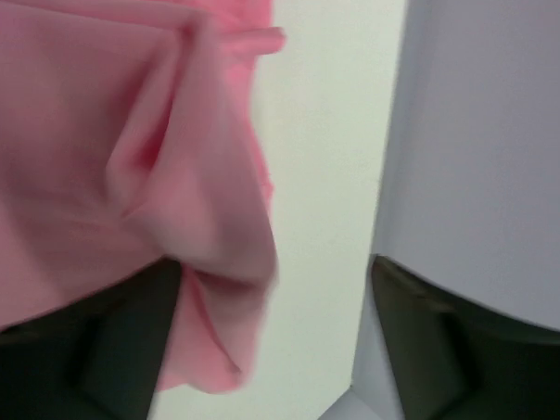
How far is the point at column 527, row 129 from where the picture was taken? Answer: 368 millimetres
By how much does the camera's distance to the point at column 347, row 86 exceed its distance to the point at column 427, row 296? Answer: 263 millimetres
Distance of the point at column 131, row 373 from camera < 210 millimetres? Reply YES or NO. Answer: YES
Quick one: depth of the point at column 342, row 194? Answer: 433 millimetres
For this image, determine the depth of the point at column 403, row 11. Answer: 373 millimetres
Taking depth into account, what's the distance between the point at column 302, row 265 and the point at column 527, row 129? Answer: 275 millimetres
